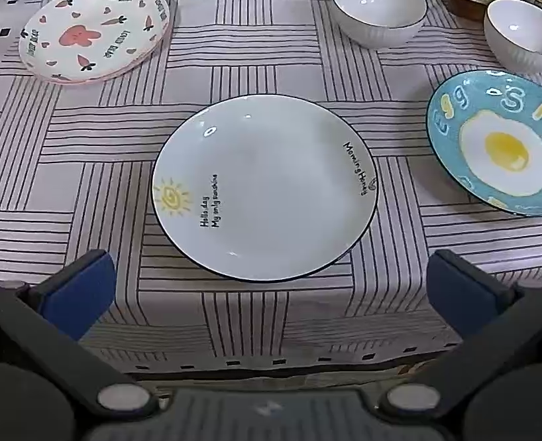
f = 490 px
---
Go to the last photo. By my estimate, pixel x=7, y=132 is 506 millimetres from the camera.
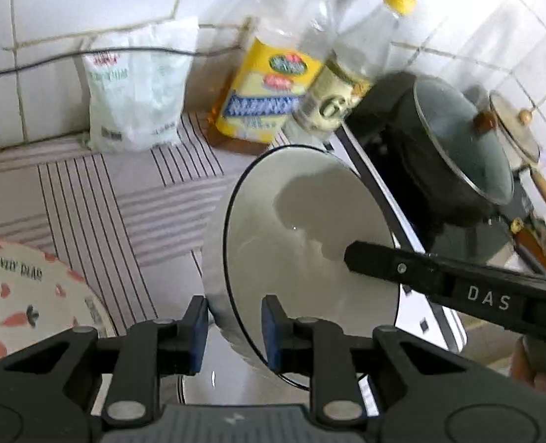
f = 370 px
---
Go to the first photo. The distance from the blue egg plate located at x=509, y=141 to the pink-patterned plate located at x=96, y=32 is 529 millimetres.
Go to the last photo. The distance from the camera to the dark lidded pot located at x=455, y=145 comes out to 545 millimetres.
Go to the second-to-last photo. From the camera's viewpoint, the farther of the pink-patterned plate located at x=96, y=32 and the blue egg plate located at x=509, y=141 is the pink-patterned plate.
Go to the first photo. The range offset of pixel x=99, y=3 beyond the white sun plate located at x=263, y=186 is 136 millimetres.
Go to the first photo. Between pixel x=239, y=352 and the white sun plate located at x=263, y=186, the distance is 191 millimetres.
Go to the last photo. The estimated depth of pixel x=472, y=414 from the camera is 57 millimetres.
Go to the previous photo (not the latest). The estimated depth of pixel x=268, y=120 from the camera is 495 millimetres.
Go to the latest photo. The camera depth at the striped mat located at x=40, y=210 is 326 millimetres.
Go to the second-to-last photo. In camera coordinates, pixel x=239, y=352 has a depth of 536 millimetres.
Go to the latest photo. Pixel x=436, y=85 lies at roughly 591 millimetres from the camera.
